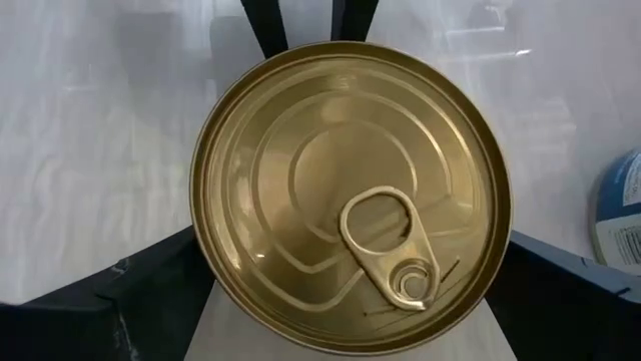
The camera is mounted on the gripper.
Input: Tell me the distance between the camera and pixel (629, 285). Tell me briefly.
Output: Maybe 2.5 inches.
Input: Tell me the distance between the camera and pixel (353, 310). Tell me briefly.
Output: Maybe 2.8 inches.
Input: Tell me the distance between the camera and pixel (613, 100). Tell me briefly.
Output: Maybe 5.5 inches.
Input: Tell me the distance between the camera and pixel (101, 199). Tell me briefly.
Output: Maybe 4.2 inches.
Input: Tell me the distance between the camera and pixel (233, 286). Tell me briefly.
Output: Maybe 2.8 inches.
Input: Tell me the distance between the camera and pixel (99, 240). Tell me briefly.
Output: Maybe 4.1 inches.
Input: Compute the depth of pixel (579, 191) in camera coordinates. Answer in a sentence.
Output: I'd say 5.0 inches.
